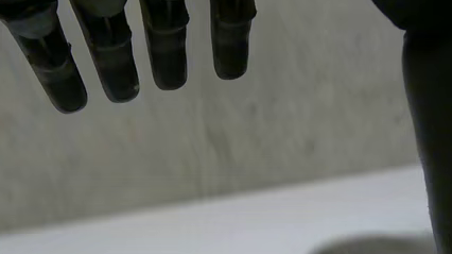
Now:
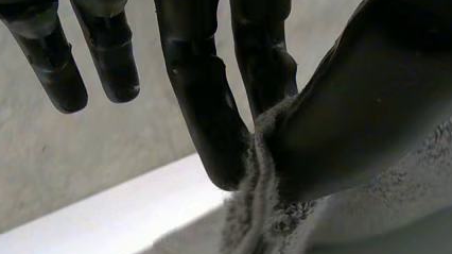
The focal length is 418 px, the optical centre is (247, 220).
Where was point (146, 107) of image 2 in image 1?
[183, 140]
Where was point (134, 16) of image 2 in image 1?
[192, 50]
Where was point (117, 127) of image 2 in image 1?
[148, 153]
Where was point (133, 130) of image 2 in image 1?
[163, 159]
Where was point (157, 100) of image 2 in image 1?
[195, 135]
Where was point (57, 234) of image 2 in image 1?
[56, 252]
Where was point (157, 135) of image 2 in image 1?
[187, 169]
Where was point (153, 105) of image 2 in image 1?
[190, 140]
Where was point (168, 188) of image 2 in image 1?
[179, 230]
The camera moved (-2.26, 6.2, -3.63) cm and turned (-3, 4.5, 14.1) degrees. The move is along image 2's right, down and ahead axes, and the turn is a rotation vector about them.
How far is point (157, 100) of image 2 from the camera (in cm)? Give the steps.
Match in image 1: (195, 135)
Lens distortion: small
Without the rotation = (195, 135) rotated by (3, -4.5, -14.1) degrees = (138, 131)
Disparity in y = 131 - 100 = 31 px
Pixels from centre = 131 - 220 = -89 px
Depth = (focal length * move down - pixels from centre * move ahead) / disparity = (418 * 6.2 - (-89) * (-3.63)) / 31 = (2591.6 - 323.07) / 31 = 2268.53 / 31 = 73.2 cm
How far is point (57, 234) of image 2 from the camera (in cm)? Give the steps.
Match in image 1: (56, 252)
Lens distortion: small
Without the rotation = (56, 252) rotated by (3, -4.5, -14.1) degrees = (28, 282)
Disparity in y = 282 - 234 = 48 px
Pixels from centre = 282 - 220 = 62 px
Depth = (focal length * move down - pixels from centre * move ahead) / disparity = (418 * 6.2 - 62 * (-3.63)) / 48 = (2591.6 - (-225.06)) / 48 = 2816.66 / 48 = 58.7 cm
